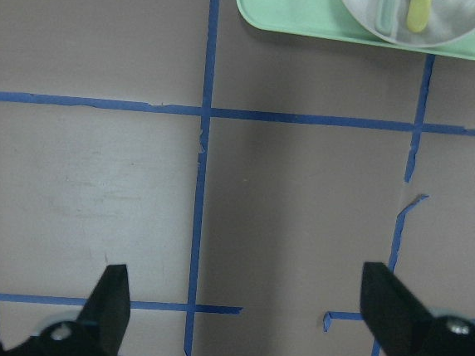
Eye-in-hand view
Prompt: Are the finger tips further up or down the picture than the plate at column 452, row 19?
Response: down

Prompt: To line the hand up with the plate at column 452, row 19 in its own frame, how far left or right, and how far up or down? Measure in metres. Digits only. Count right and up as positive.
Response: 0.229, 0.152

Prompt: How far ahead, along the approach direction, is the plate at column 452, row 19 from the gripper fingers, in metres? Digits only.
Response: 0.287

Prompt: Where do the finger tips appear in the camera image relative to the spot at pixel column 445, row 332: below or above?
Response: above

